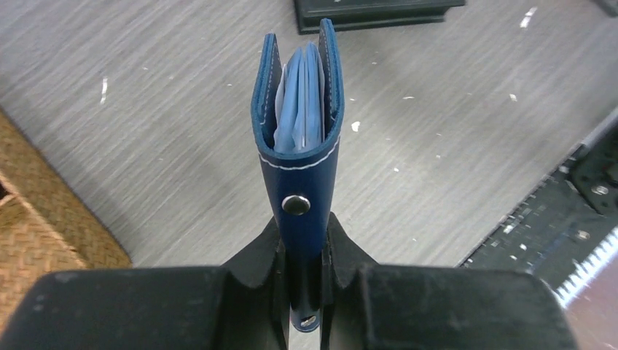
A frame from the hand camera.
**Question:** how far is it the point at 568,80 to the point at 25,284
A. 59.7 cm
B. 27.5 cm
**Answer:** A.

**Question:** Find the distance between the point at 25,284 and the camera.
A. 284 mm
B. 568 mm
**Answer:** A.

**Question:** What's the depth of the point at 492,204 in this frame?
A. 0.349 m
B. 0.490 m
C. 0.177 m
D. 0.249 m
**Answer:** A.

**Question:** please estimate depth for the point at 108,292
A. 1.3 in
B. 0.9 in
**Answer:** A.

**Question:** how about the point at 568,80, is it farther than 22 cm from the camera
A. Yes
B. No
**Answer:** A.

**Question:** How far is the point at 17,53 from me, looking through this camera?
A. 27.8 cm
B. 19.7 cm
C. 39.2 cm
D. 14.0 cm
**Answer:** A.

